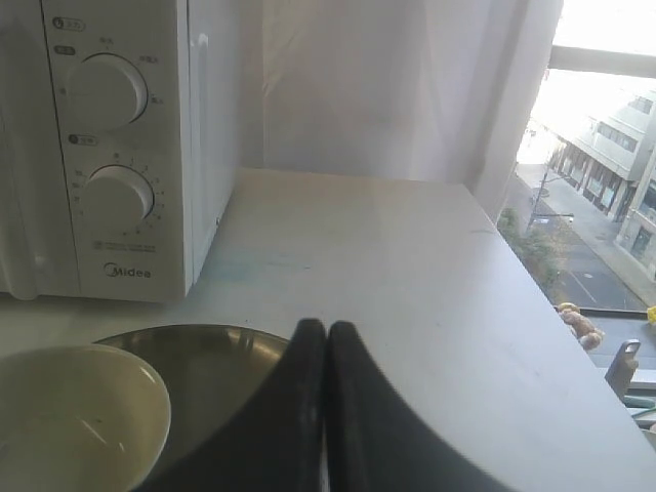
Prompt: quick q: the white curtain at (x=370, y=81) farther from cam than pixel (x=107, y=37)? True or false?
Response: true

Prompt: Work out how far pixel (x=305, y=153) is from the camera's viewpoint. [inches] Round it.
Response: ~29in

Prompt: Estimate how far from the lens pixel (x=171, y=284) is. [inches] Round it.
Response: ~15in

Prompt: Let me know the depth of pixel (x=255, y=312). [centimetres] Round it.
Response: ~40cm

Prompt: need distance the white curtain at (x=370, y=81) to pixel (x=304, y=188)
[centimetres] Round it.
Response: ~18cm

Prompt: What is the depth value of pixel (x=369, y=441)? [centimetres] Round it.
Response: ~7cm

